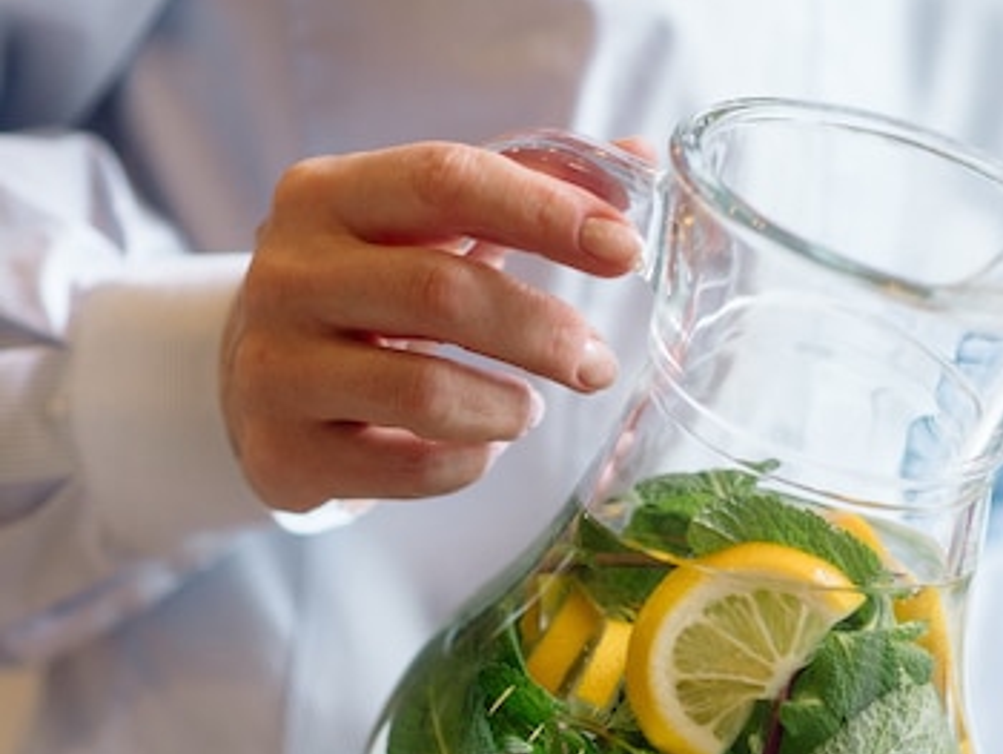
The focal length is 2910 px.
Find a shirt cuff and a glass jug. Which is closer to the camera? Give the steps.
Shirt cuff: pixel (159, 405), depth: about 77.3 cm
Glass jug: pixel (737, 666), depth: about 58.2 cm
Depths: 58.2 < 77.3
Closer: glass jug
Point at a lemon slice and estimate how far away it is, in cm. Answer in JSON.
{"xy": [726, 643], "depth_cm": 58.1}
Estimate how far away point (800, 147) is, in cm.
64.2
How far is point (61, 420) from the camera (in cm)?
80.0
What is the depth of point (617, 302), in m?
0.823
